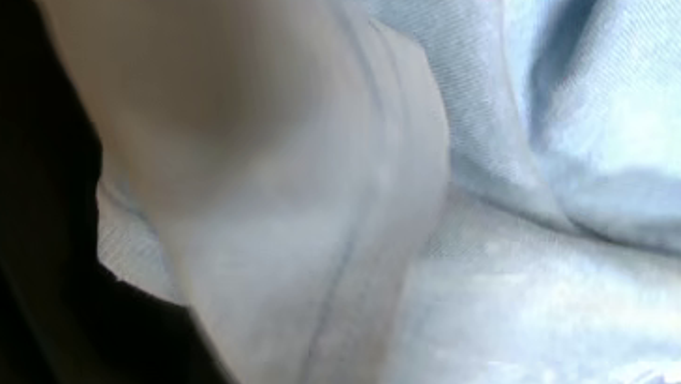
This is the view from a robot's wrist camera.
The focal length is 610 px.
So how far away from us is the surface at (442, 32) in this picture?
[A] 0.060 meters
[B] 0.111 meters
[B]

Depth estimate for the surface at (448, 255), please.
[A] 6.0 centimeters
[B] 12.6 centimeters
[B]

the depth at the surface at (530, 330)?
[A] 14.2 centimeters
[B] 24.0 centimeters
[A]

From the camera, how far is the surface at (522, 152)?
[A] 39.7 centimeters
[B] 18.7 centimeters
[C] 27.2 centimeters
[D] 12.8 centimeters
[D]

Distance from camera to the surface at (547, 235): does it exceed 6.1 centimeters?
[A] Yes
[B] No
[A]

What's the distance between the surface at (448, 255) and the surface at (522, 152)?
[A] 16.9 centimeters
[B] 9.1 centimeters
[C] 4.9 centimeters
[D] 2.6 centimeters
[D]

